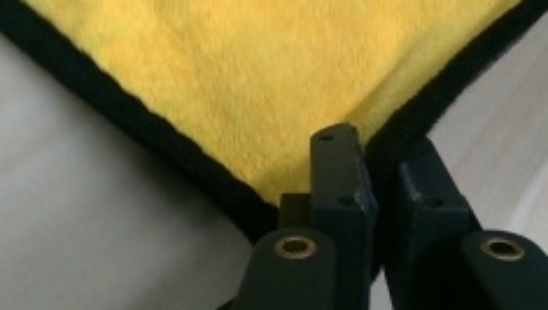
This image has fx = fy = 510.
Is the spot at pixel (283, 203) out past 40 mm from the camera? Write 1 for yes and 0 for no.
1

Is the spot at pixel (3, 206) at a shallower depth than the spot at pixel (332, 33)? Write 1 for yes and 0 for no.
1

Depth of the spot at pixel (227, 38) from the viewer, in mm?
152 mm

how far away is the spot at pixel (535, 152) from the camera in this shot
(Unit: mm)
163 mm

Do you think the spot at pixel (434, 19) or the spot at pixel (504, 262) is closer to the camera?
the spot at pixel (504, 262)

What is the Euclidean distance between the spot at pixel (283, 203) and the spot at pixel (227, 38), in mm?
77 mm

